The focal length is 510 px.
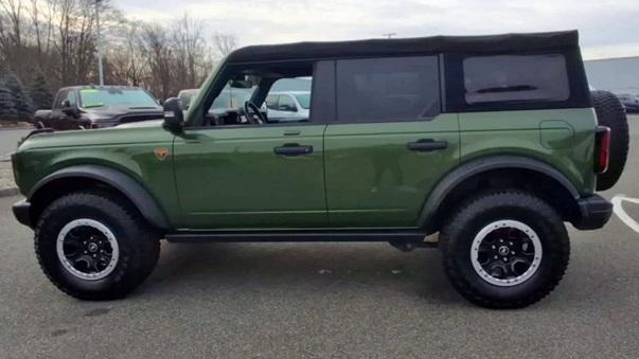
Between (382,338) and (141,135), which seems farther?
(141,135)

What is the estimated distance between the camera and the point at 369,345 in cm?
312

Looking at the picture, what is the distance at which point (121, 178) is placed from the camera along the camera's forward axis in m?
3.85

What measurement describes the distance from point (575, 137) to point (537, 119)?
0.28 meters

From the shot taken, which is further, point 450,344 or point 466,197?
point 466,197

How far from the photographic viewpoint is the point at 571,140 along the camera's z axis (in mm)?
3502

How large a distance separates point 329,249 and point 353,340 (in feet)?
6.52

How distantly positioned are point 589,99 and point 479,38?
86 cm

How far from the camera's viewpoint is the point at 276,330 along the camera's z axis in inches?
132

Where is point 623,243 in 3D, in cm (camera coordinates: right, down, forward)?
(299, 63, 507)

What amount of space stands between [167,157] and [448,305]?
233 centimetres

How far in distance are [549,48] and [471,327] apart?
2000 mm

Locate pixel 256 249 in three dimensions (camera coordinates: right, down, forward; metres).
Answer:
(-0.64, 0.71, 5.22)

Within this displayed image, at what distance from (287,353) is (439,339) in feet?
3.10

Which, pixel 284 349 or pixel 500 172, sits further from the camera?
pixel 500 172

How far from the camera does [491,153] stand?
3.56 meters

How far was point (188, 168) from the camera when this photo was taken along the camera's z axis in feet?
12.5

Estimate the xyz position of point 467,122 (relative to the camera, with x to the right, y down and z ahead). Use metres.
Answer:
(1.04, -0.40, 3.58)

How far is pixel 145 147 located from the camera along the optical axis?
384 cm

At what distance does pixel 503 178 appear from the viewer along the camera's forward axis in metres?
3.75

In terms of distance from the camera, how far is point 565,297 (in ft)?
12.4
